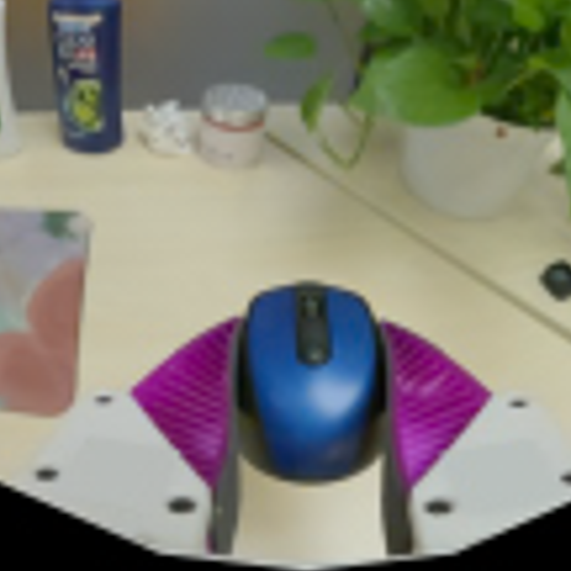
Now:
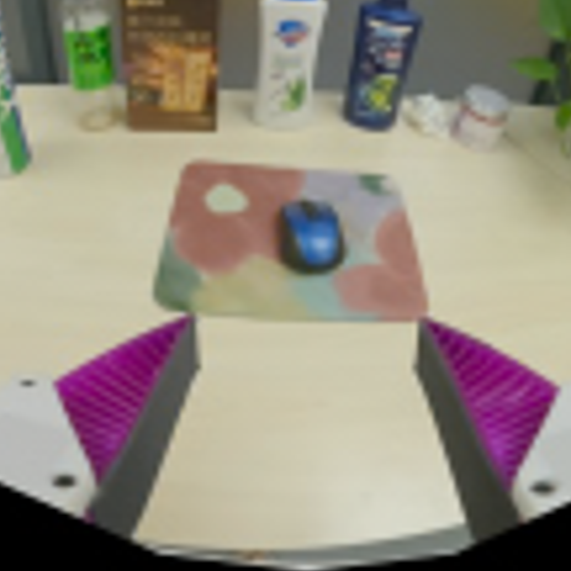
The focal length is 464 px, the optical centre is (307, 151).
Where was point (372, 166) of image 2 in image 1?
[67, 200]
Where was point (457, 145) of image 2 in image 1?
[201, 164]
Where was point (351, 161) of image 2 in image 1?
[45, 195]
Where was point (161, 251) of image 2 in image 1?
out of view
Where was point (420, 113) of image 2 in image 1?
[151, 126]
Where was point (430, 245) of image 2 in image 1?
[105, 308]
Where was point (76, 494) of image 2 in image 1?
on the gripper
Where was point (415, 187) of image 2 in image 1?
[114, 225]
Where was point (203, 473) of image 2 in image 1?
out of view
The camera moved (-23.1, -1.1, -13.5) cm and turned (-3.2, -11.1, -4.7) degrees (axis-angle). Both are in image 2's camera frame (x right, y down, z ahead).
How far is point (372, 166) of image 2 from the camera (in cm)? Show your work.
Same point in image 1: (67, 200)
Lens distortion: too large to triangulate
Estimated depth ~ 57.9 cm
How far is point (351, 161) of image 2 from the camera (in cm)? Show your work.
Same point in image 1: (45, 195)
Lens distortion: too large to triangulate
Estimated depth ~ 58.4 cm
